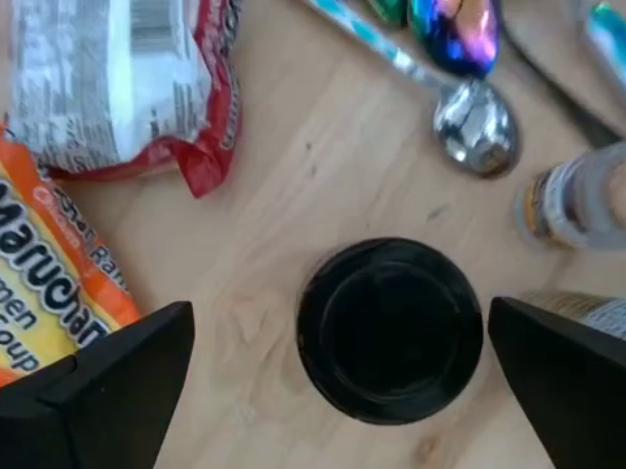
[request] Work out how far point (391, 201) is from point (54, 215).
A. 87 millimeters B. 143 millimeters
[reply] B
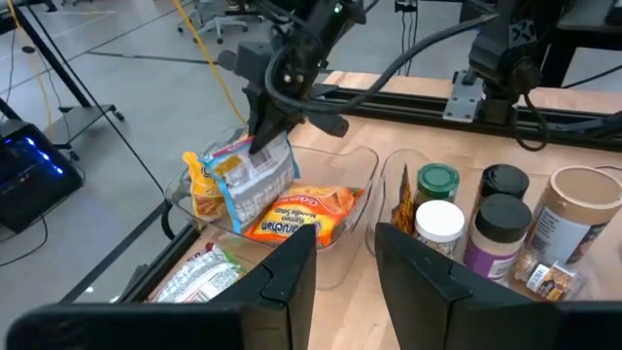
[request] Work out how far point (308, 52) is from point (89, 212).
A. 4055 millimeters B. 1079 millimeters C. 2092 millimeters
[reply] C
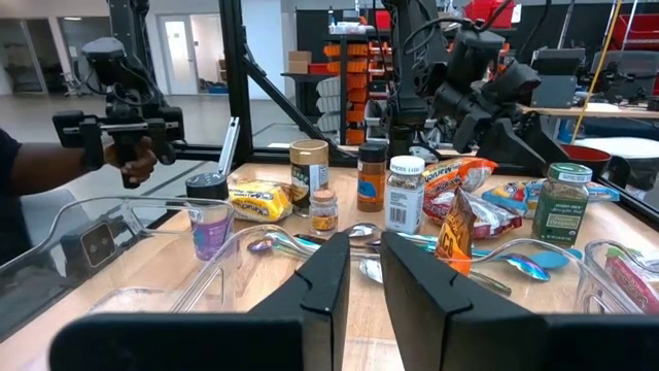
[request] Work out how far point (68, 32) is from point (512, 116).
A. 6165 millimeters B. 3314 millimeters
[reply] A
